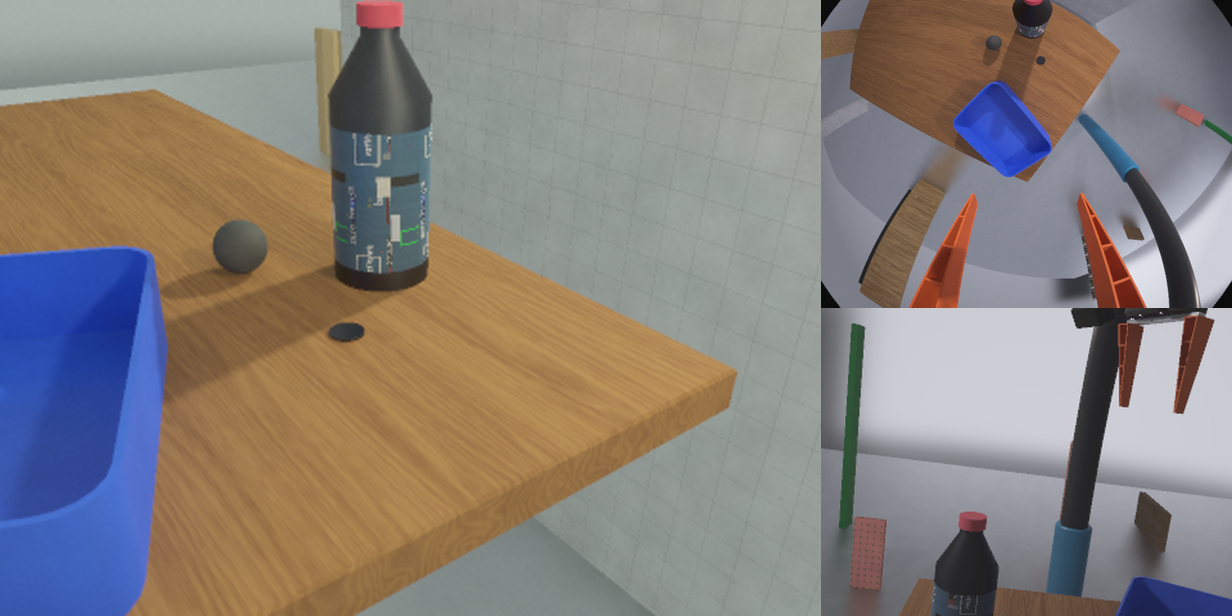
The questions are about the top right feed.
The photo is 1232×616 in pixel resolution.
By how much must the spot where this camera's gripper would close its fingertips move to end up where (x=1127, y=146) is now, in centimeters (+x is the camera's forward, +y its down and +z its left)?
(102.8, -11.4, -91.4)

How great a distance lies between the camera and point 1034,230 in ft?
6.136

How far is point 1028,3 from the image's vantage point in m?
0.137

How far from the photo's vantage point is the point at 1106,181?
4.514 feet

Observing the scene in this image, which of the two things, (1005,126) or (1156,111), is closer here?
(1005,126)

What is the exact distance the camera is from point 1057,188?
4.672ft

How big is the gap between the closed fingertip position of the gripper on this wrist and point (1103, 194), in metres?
1.656

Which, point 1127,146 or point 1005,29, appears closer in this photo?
point 1005,29

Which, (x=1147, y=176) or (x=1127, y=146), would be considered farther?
(x=1147, y=176)

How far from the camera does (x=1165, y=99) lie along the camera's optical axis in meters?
0.885

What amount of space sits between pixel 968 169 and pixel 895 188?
1.486 m

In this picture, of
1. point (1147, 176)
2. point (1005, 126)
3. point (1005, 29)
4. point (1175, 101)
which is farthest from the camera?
point (1147, 176)

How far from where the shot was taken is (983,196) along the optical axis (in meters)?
1.513

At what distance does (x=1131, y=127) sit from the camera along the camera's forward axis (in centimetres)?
105.9

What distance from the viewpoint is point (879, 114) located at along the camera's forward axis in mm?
1001

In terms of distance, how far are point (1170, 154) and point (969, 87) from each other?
2.016 meters

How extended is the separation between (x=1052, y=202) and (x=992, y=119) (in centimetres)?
133.6

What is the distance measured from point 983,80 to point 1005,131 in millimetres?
163

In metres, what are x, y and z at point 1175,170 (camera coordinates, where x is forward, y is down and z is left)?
(1.314, 0.231, -2.019)

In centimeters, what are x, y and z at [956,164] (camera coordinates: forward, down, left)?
(129.8, 9.3, 65.1)

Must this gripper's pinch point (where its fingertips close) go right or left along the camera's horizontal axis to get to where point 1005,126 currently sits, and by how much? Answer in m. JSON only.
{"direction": "left", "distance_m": 0.063}

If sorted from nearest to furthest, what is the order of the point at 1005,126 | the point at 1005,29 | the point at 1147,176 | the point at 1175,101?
the point at 1005,29 < the point at 1005,126 < the point at 1175,101 < the point at 1147,176

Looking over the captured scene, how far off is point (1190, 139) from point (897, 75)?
261.4cm

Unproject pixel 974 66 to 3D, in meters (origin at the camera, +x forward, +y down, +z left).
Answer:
(0.339, -0.235, 0.139)

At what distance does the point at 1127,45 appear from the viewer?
0.716 meters

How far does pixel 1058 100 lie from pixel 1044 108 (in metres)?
0.045

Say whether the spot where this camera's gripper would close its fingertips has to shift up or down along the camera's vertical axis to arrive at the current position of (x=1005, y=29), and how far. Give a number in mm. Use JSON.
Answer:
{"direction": "up", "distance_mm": 358}
